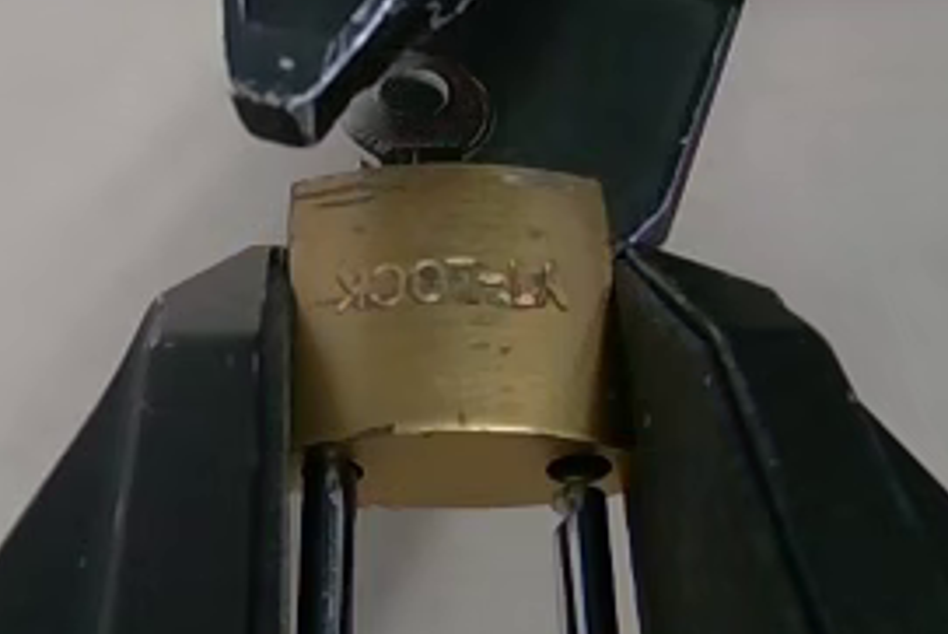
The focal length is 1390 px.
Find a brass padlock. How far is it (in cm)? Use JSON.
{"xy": [449, 281], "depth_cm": 8.7}
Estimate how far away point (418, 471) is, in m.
0.091
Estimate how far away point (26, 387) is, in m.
0.225
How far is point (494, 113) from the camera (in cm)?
10.4
